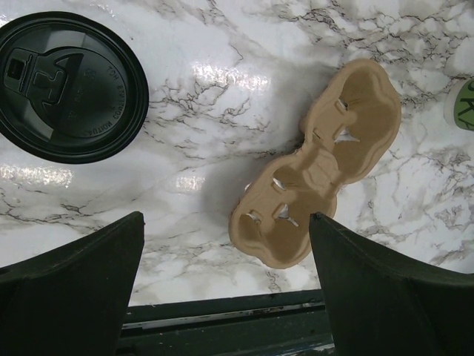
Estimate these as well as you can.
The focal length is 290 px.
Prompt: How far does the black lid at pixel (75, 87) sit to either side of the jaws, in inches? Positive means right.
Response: -4.0

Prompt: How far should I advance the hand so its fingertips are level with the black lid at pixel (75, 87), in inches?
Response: 3.4

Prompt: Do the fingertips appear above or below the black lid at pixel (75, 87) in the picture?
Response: below

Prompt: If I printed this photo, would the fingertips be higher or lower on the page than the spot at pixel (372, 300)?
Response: higher

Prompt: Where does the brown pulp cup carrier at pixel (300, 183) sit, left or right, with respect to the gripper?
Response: right

